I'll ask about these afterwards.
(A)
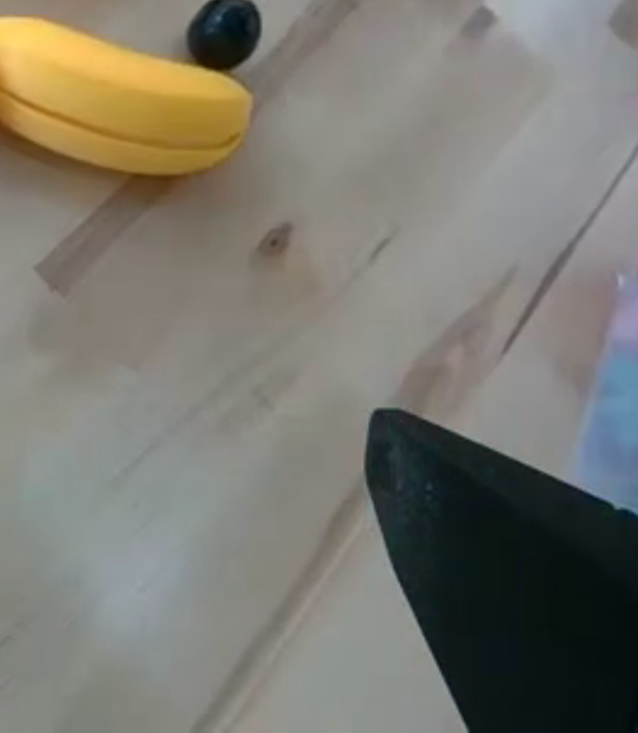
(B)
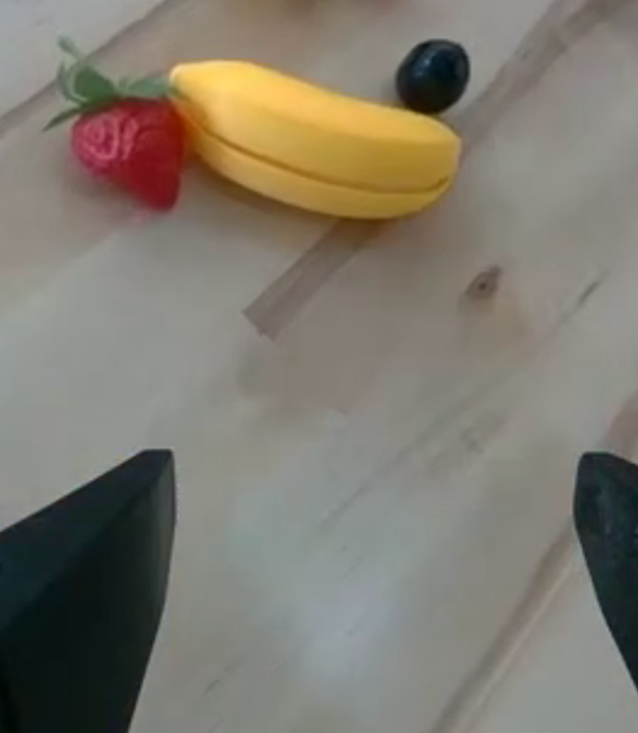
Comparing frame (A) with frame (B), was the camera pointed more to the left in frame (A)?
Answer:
No
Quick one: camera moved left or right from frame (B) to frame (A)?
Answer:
Right
